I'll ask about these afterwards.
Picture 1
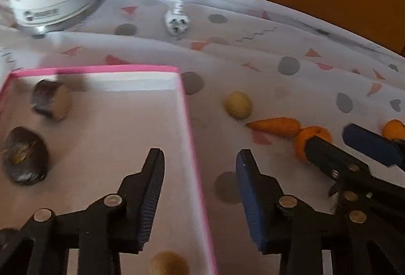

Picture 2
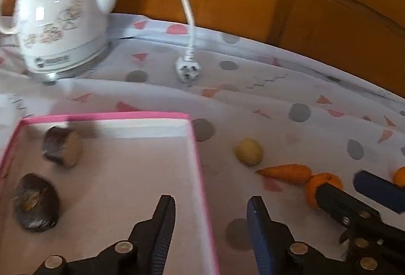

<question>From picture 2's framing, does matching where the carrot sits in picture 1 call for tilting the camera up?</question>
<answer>no</answer>
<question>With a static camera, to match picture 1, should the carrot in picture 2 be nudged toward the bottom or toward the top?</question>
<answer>toward the top</answer>
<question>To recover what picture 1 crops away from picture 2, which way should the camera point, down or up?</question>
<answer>up</answer>
